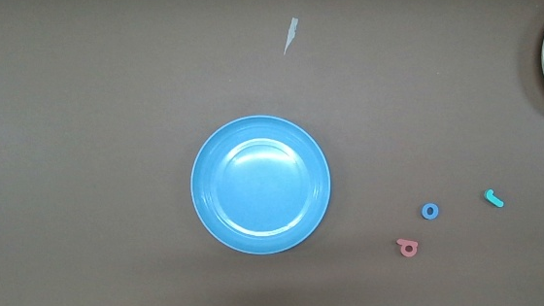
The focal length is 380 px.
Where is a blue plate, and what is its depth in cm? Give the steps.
Location: (261, 171)
Edge pixels: (191, 185), (329, 185)
Apparent size = 329 - 191 = 138 px
Physical size: about 19.6 cm
Depth = focal length * physical size / apparent size = 380 * 19.6 / 138 = 54.0 cm
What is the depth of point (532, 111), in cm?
56.8
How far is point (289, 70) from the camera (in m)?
0.550
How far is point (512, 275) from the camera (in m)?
0.583
